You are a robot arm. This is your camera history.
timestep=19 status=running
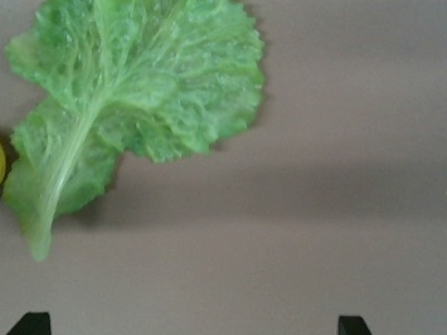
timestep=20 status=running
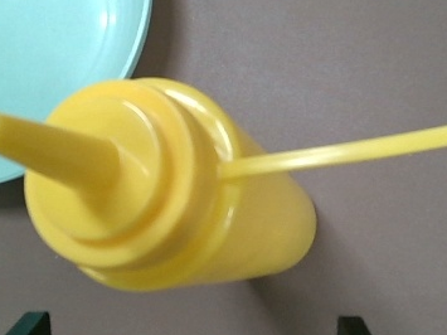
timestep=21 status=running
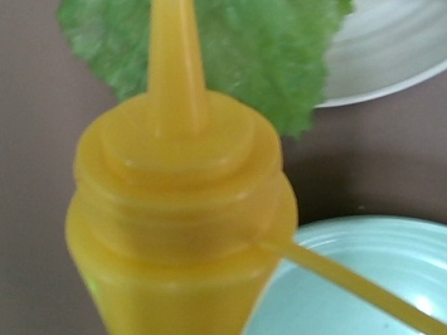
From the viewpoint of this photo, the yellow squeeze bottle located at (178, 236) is 0.093 m away.
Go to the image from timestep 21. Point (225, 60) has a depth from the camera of 0.187 m.
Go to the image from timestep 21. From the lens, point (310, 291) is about 0.248 m away.
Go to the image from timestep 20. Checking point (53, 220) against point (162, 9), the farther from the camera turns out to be point (162, 9).
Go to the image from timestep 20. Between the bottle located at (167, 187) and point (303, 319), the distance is 0.155 m.
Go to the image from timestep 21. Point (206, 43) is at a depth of 0.185 m.
